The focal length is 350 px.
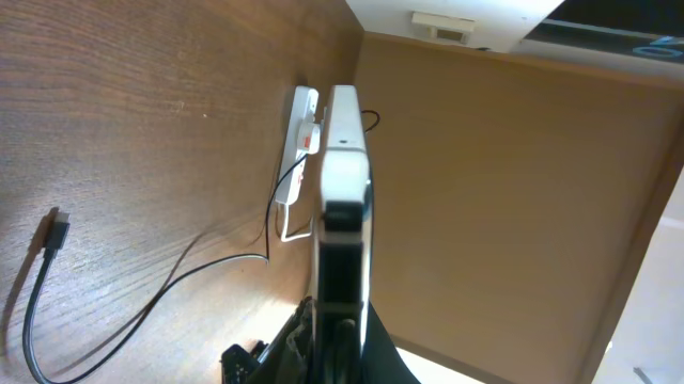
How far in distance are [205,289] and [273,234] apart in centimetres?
20.3

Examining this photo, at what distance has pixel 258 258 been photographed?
614mm

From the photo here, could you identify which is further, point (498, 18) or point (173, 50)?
point (498, 18)

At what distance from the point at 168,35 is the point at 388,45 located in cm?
73.0

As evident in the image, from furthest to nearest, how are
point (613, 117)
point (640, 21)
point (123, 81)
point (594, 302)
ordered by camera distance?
point (594, 302)
point (613, 117)
point (640, 21)
point (123, 81)

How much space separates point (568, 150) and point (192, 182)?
85.0cm

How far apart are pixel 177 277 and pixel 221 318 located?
17.1 centimetres

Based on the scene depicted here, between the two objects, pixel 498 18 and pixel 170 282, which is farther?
pixel 498 18

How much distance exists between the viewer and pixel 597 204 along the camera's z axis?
0.834 metres

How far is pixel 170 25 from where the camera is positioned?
0.289 metres

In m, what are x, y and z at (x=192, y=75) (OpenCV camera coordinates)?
(-0.144, -0.113, 0.332)

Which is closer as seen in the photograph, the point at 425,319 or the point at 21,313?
the point at 21,313

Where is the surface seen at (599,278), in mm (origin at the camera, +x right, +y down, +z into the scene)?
(639, 215, 856)

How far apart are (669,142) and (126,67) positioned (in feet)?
3.434

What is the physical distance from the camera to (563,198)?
2.793ft

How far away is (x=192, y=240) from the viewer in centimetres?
40.3

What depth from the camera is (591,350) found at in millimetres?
874

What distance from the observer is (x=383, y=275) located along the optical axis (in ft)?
3.285

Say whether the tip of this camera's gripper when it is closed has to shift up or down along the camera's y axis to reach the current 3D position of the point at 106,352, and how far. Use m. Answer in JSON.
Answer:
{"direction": "down", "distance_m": 0.114}

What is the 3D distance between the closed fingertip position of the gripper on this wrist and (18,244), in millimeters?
239

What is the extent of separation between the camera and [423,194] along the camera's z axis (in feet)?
3.074

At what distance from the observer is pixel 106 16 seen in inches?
9.24

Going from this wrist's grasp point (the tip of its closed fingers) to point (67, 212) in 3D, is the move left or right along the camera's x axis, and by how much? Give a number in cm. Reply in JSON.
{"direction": "left", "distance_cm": 19.3}

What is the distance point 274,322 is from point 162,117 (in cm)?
63.3

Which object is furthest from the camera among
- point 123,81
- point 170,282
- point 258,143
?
point 258,143

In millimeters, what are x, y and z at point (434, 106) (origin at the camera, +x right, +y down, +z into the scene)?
(239, -226, 903)

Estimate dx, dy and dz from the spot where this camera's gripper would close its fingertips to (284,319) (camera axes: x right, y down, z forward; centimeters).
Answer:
(-15.1, 30.0, 81.5)
